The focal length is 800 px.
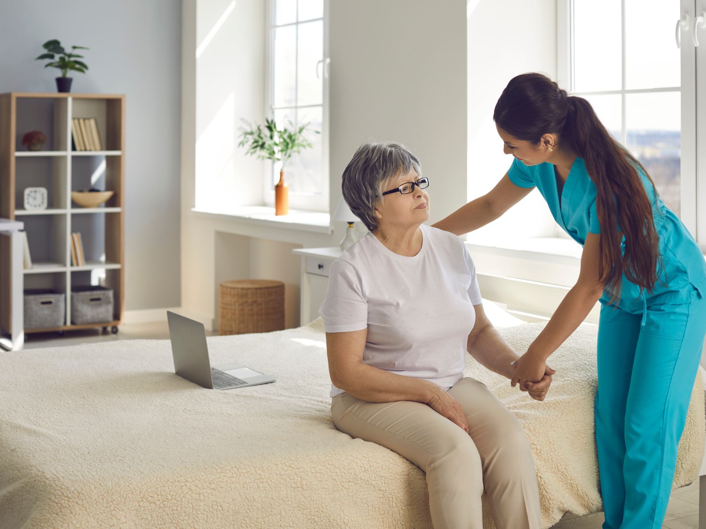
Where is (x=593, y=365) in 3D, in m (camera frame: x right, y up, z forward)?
(0.68, -0.29, 2.27)

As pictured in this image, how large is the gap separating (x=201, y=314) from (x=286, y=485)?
13.4 ft

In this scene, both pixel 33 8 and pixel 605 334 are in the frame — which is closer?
pixel 605 334

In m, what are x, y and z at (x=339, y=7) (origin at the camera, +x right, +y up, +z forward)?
(-0.07, 1.33, 4.15)

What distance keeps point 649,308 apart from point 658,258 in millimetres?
134

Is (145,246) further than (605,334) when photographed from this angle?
Yes

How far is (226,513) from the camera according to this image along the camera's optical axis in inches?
63.9

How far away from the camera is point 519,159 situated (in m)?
2.05

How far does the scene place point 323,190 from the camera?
522cm

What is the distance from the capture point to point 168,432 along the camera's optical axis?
6.21ft

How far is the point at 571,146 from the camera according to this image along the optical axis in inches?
75.2

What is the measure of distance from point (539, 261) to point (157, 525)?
1.97 meters

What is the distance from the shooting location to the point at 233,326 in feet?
15.8

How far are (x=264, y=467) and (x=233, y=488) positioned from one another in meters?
0.08

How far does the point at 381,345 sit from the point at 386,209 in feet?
1.05

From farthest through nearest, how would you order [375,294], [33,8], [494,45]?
[33,8] > [494,45] > [375,294]

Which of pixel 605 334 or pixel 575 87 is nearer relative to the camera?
pixel 605 334

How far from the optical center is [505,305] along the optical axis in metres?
3.00

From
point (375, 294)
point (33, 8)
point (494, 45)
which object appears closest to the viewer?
point (375, 294)

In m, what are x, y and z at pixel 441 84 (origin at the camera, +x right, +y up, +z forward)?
(0.39, 0.79, 3.53)

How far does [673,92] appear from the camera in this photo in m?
3.08

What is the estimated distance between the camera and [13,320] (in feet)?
15.5

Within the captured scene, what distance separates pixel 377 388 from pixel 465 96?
1.91 meters
